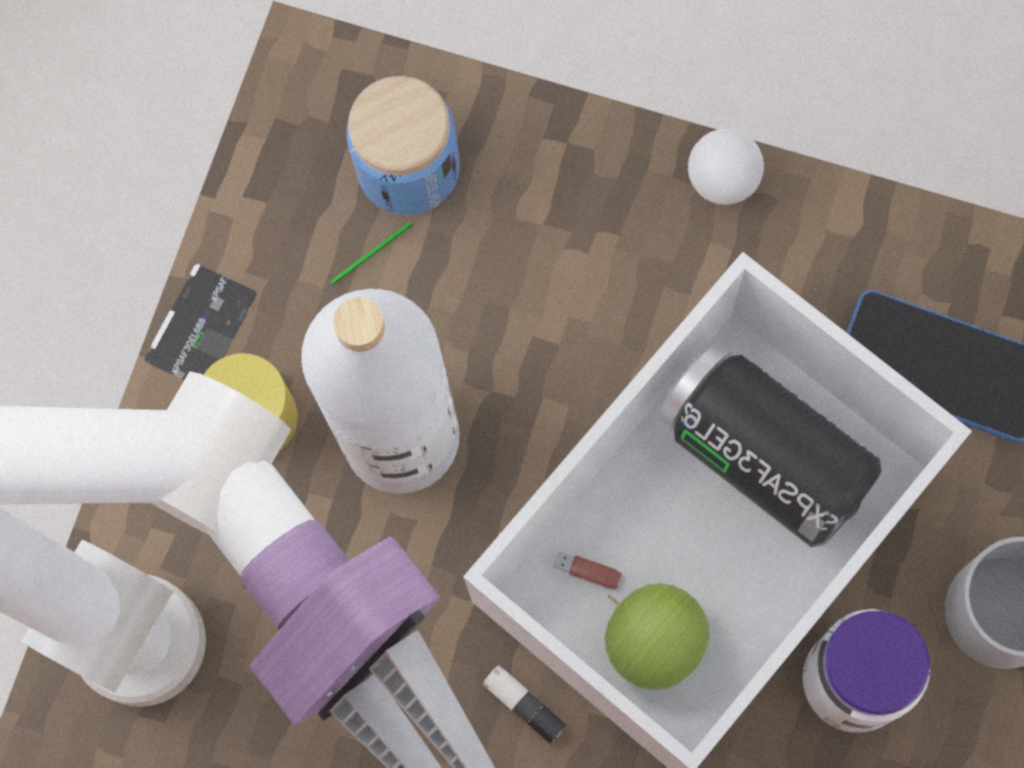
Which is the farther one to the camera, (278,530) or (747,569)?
(747,569)

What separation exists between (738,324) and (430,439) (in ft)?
0.915

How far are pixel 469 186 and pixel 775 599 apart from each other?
0.393 meters

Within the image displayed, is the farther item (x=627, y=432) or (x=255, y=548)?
(x=627, y=432)

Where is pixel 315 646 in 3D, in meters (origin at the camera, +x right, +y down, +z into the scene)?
(-0.113, 0.151, 1.158)

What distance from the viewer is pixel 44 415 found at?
1.115 metres

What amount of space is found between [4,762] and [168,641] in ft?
0.507

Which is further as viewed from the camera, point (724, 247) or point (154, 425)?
point (724, 247)

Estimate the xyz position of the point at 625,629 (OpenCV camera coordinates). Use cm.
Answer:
(7.9, 17.1, 140.2)

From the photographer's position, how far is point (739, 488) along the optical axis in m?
1.410

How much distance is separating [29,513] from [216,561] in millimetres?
845

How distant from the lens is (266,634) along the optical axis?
1.479 metres

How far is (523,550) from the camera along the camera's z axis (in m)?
1.454

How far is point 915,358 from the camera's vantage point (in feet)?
4.946

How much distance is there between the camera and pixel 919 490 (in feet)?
4.494

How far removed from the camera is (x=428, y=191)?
1512 mm

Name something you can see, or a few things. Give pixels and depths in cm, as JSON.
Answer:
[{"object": "battery", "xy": [524, 704], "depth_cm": 144.3}]

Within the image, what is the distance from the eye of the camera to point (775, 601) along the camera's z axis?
1.471 meters
